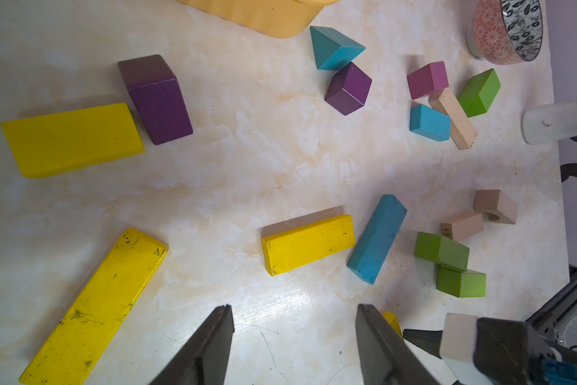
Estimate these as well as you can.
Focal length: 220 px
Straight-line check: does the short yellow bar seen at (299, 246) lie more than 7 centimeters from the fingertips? yes
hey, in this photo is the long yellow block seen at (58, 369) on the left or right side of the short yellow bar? left
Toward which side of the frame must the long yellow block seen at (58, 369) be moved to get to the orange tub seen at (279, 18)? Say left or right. right
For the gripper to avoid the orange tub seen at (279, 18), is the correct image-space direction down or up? down
